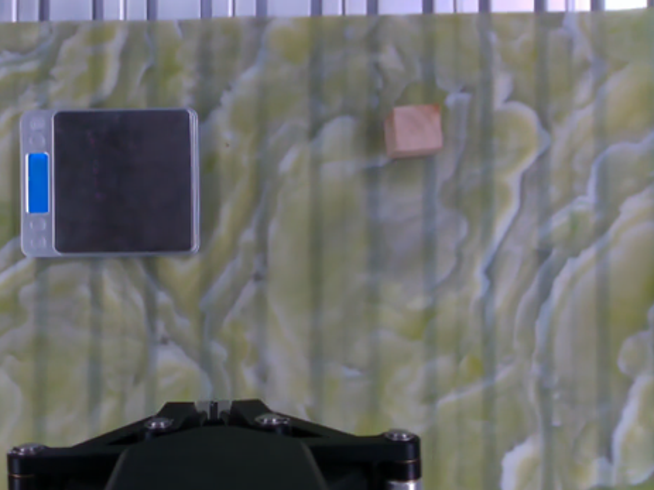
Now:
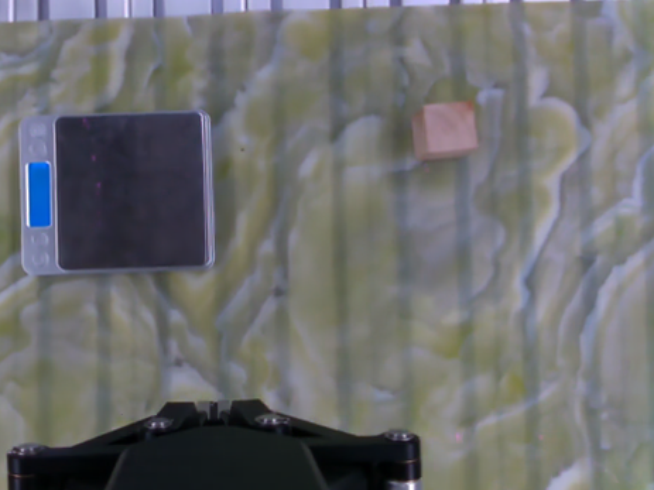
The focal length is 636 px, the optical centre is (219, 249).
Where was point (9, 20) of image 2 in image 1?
[12, 20]
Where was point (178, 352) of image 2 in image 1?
[164, 331]
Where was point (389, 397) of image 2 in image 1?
[357, 374]
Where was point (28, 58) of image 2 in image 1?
[30, 56]
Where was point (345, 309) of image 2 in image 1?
[319, 294]
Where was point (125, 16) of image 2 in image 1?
[120, 18]
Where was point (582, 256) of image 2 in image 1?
[539, 249]
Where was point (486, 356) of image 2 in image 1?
[448, 339]
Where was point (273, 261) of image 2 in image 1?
[253, 249]
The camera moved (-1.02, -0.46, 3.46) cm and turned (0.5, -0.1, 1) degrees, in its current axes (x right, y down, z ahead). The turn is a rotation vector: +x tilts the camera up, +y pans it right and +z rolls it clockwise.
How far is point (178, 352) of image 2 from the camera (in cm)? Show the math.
Same point in image 1: (164, 331)
Lens distortion: small
Corrected for the turn = (164, 331) rotated by (-0.5, 0.1, -1) degrees = (167, 338)
Shift in y = 338 - 352 = -14 px
Pixels from centre = 338 - 249 = 89 px
Depth = (focal length * move down - pixels from centre * move ahead) / shift = (636 * (-0.46) - 89 * 3.46) / (-14) = (-292.56 - 307.94) / (-14) = -600.5 / (-14) = 42.9 cm
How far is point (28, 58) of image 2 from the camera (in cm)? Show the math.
Same point in image 1: (30, 56)
Lens distortion: small
Corrected for the turn = (30, 56) rotated by (-0.5, 0.1, -1) degrees = (28, 65)
Shift in y = 65 - 58 = 7 px, too small to triangulate
Estimated depth: about 44.0 cm
